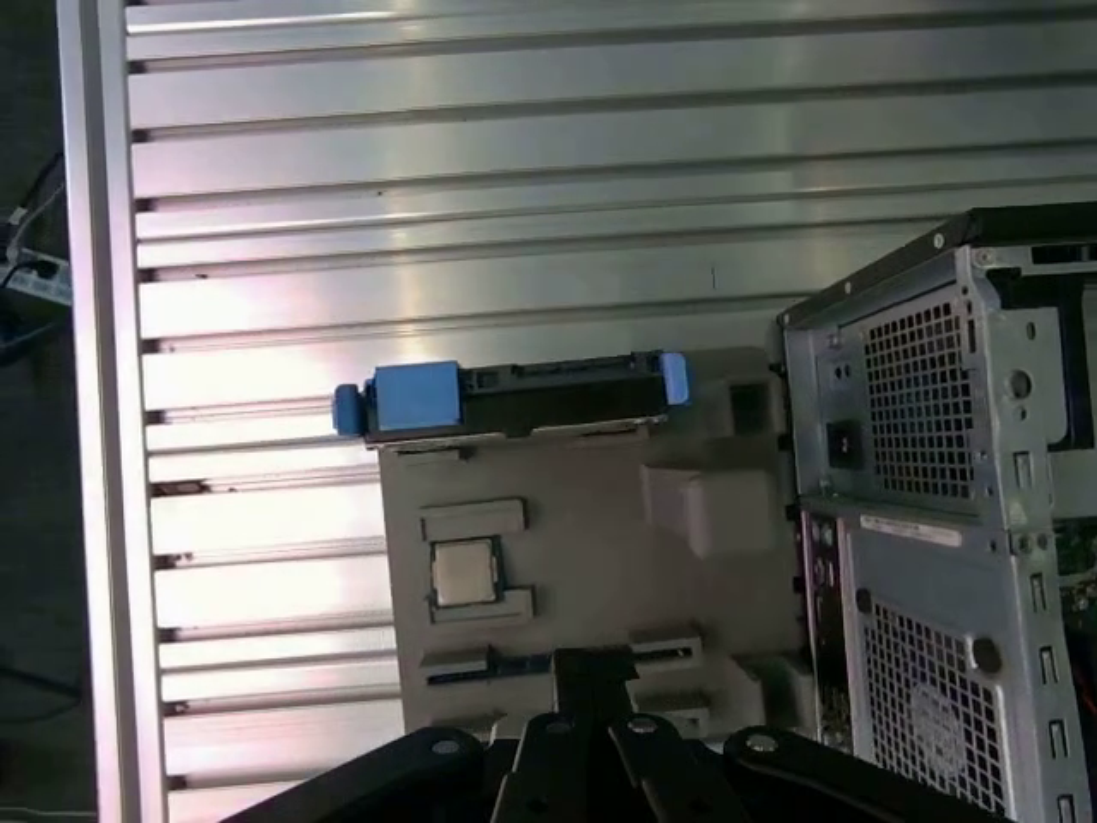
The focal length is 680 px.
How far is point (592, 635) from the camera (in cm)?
36.7
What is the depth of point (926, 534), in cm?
25.1
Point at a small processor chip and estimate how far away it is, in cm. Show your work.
Position in the image: (460, 575)
Edges: (433, 576), (499, 569)
Apparent size = √((499 − 433)² + (576 − 569)²) = 66 px
Actual size ≈ 3.5 cm
Distance = focal length × actual size ÷ apparent size = 680 × 3.5 ÷ 66 = 36.1 cm
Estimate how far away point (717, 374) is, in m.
0.378
